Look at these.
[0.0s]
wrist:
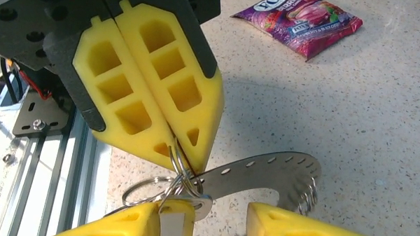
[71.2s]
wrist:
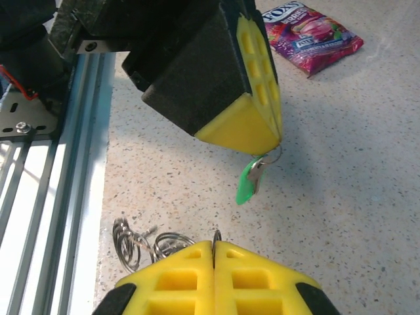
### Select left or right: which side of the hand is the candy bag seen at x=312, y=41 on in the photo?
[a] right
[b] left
[a] right

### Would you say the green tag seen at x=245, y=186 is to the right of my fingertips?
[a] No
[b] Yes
[b] Yes

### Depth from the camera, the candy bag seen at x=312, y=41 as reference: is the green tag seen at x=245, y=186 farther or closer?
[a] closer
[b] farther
[a] closer

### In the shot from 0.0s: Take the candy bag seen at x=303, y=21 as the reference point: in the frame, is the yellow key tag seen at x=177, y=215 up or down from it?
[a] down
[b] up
[a] down

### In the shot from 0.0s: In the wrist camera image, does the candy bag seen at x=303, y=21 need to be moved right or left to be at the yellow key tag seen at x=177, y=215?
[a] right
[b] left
[b] left

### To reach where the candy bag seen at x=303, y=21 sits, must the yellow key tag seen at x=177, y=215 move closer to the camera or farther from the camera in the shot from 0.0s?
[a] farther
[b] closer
[a] farther

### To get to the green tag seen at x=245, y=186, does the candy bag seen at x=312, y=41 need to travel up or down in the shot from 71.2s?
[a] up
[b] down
[b] down

